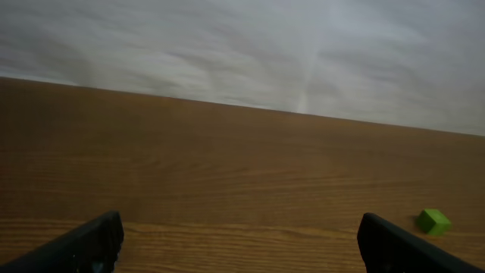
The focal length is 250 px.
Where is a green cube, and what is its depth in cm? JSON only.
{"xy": [433, 222], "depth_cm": 34.9}
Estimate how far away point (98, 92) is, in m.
0.58
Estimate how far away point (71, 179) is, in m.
0.33
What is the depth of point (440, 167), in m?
0.54
